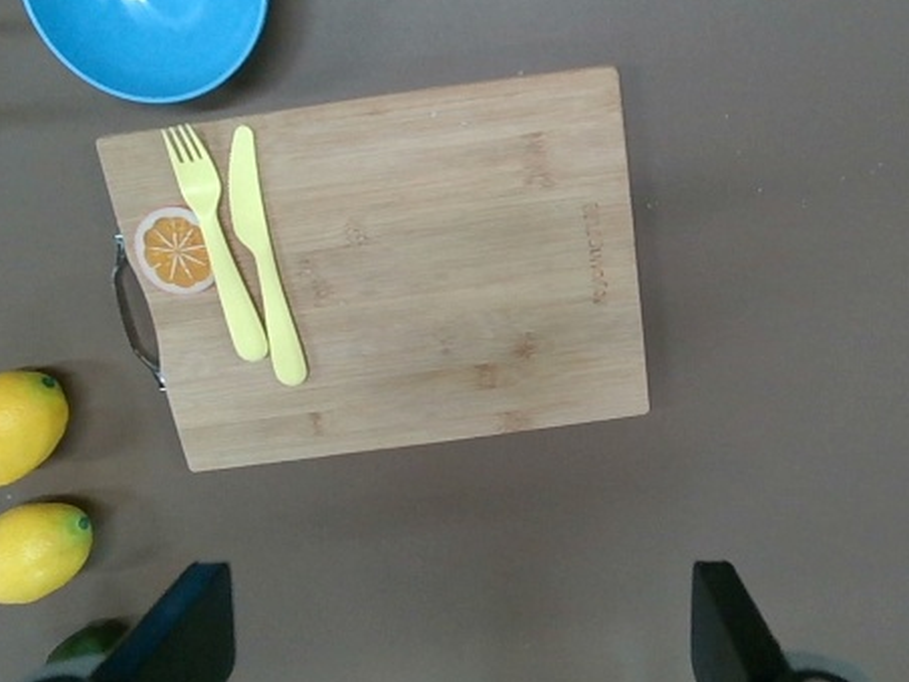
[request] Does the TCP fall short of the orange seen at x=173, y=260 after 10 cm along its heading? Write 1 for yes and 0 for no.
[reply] 1
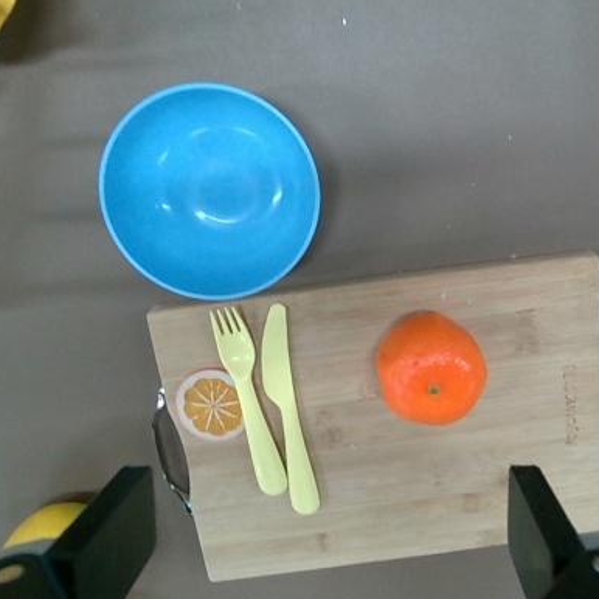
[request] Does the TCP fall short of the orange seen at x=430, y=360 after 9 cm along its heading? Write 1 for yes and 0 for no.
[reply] 1
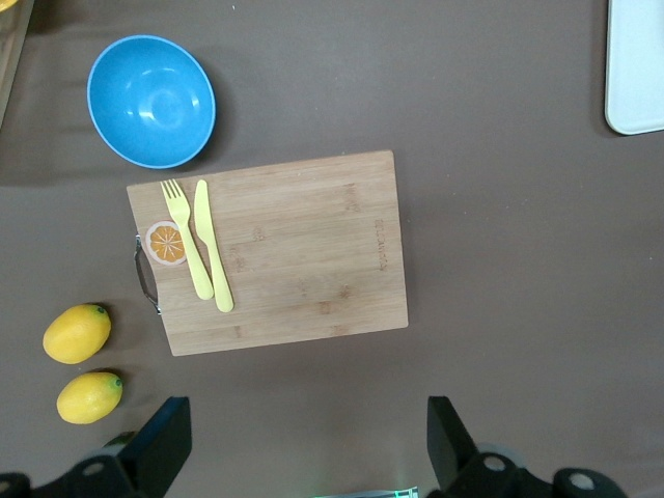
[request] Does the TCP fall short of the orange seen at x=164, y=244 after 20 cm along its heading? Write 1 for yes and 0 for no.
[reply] 1
